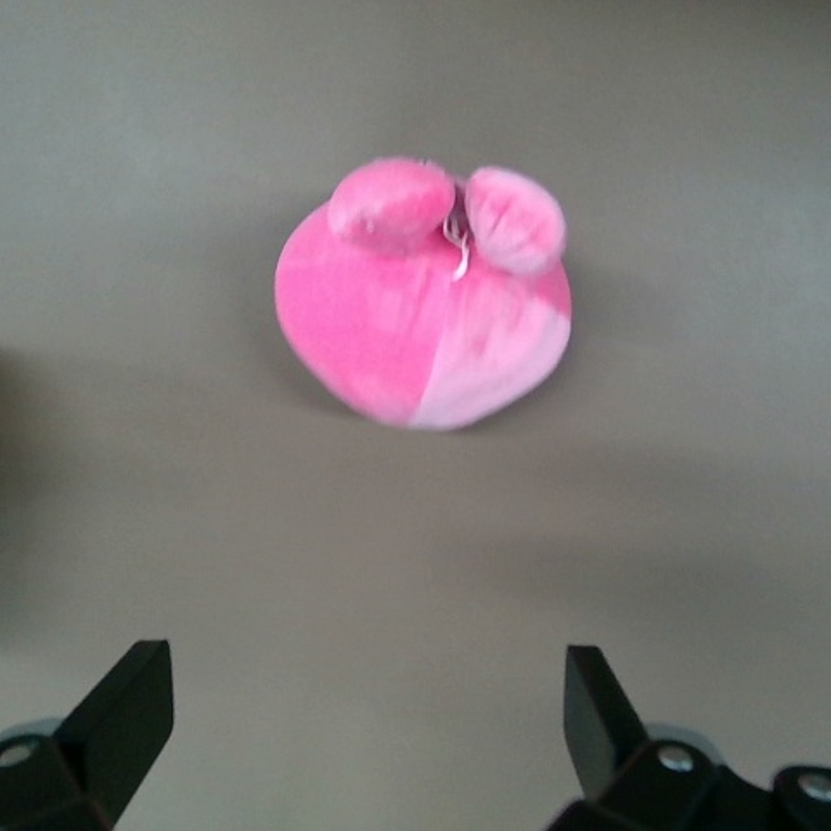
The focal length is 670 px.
the toy at [421, 289] offset above or below gripper aim (wrist camera): up: 0.105 m
fingertip-to-toy at [421, 289] lateral offset: right: 0.014 m
the toy at [421, 289] distance from viewpoint: 0.364 m
